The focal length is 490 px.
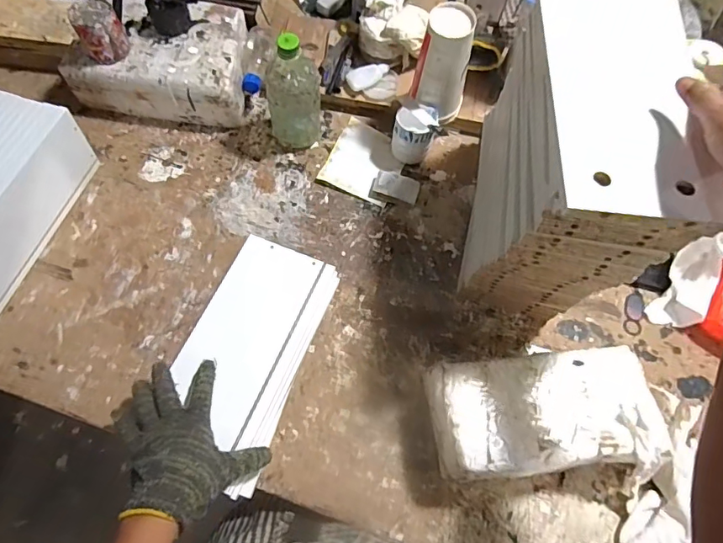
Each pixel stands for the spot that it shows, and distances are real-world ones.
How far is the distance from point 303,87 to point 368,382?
1.326 ft

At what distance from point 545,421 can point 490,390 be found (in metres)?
0.060

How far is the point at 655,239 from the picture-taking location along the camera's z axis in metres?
0.453

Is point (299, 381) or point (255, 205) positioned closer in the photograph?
point (299, 381)

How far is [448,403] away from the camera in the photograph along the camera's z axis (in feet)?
1.780

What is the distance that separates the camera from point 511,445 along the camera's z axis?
0.522 m

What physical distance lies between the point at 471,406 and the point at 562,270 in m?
0.173

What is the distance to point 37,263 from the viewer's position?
0.641 meters

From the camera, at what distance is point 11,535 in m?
1.109

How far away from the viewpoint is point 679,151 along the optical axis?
16.11 inches

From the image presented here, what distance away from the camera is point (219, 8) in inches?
29.07

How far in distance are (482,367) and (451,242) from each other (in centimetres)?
22.8

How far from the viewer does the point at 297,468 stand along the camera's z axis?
58.5 cm

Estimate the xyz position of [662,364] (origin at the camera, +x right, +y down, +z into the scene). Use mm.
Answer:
(386, 118, 676)

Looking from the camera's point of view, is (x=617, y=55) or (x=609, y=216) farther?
(x=617, y=55)

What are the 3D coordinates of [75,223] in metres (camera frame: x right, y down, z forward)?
(-0.412, -0.069, 0.675)

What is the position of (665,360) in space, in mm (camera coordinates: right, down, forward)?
(391, 113, 677)

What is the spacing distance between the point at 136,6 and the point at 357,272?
0.547 metres

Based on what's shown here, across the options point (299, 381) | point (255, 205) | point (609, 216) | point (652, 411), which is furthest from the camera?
point (255, 205)

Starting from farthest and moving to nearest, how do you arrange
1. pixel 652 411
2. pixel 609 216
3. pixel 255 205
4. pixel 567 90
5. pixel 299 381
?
1. pixel 255 205
2. pixel 299 381
3. pixel 652 411
4. pixel 567 90
5. pixel 609 216

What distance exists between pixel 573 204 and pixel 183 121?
0.619 m

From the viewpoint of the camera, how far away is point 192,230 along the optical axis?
0.705m
